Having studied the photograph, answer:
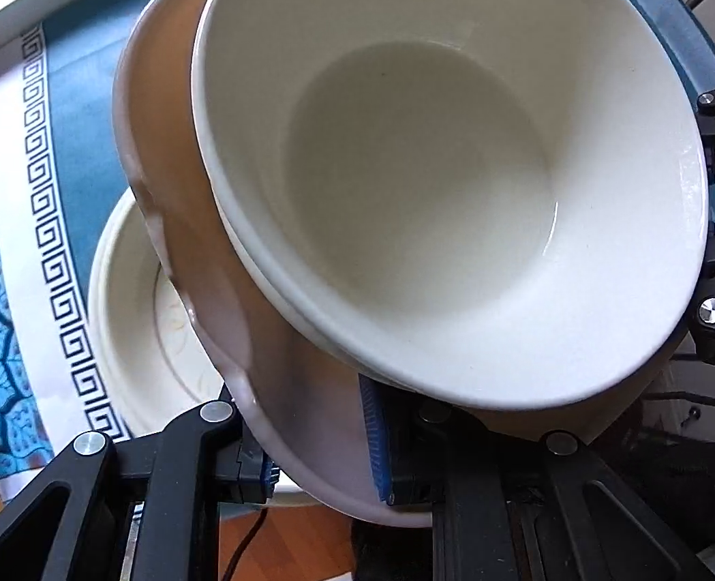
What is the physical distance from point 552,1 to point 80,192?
28.8 cm

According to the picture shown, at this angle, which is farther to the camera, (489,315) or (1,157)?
(1,157)

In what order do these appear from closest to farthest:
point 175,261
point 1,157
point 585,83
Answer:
point 175,261 < point 585,83 < point 1,157

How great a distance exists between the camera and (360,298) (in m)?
0.109

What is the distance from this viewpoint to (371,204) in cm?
11.4

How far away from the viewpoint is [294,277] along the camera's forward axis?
0.213ft

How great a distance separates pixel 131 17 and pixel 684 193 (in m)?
0.365

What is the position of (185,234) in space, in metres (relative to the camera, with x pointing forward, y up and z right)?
(0.076, 0.010, -0.033)

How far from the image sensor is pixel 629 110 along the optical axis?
0.096 m

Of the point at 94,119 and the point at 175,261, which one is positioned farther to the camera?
the point at 94,119

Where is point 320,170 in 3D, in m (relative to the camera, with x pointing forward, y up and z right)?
(0.112, 0.033, -0.010)

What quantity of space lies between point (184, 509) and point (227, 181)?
5.4 cm

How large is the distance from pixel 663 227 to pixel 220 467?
11.6 centimetres

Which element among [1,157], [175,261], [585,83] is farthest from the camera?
[1,157]

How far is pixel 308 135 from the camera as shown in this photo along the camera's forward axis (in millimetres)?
111

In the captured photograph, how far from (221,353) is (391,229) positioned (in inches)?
2.31

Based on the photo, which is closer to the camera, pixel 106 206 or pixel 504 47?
pixel 504 47

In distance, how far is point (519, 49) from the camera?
4.33 inches

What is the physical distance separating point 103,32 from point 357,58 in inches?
10.91

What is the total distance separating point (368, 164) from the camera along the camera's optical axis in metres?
0.114

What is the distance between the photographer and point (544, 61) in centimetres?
10.9

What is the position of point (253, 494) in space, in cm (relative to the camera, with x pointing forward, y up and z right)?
(7.4, -4.1, -1.9)

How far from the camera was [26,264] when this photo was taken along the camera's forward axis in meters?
0.229
